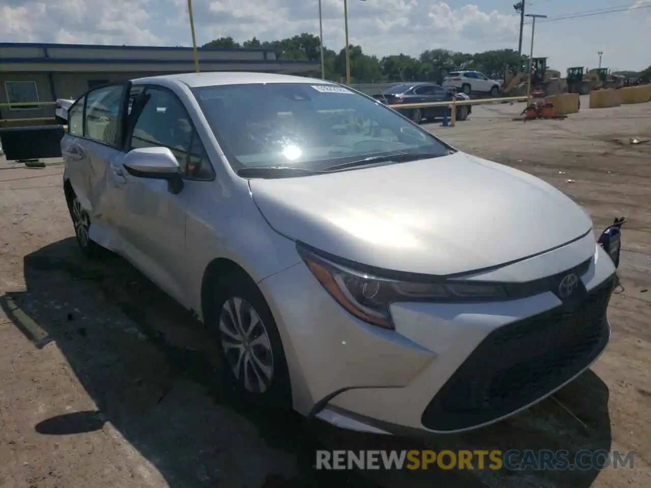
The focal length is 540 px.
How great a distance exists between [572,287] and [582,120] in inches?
772

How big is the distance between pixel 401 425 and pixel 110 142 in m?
3.31

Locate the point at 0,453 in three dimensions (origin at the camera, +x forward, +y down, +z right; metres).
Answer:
(2.58, 1.01, -1.56)

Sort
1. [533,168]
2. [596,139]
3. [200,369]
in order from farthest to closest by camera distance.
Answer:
[596,139]
[533,168]
[200,369]

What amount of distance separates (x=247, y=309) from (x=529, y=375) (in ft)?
4.25

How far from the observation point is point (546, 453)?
8.04 feet

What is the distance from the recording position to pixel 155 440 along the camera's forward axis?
262cm

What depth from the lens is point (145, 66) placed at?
107ft

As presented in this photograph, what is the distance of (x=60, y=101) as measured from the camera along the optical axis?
12.6m

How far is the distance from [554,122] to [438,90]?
5969 mm

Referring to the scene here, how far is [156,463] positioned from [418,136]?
2582 mm

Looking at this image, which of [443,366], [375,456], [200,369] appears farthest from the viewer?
[200,369]

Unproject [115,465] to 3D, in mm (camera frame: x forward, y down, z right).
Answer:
(2463, 1019, -963)

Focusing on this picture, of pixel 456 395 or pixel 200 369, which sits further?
pixel 200 369

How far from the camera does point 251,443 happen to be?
256 cm

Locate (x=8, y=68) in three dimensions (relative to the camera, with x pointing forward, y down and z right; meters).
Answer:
(28.05, -9.19, -16.58)

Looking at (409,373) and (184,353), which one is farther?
(184,353)

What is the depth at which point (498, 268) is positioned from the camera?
210 cm

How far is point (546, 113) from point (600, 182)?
14059mm

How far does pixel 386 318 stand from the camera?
2.05 m

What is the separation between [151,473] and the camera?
240cm

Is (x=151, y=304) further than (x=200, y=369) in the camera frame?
Yes

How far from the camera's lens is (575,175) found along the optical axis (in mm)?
8641
